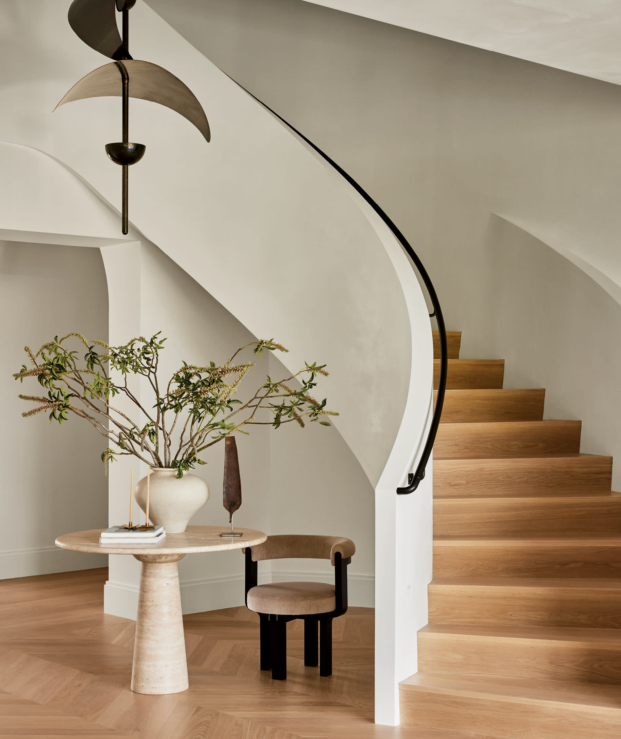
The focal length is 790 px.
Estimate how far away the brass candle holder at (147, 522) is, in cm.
382.4
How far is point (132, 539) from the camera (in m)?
3.63
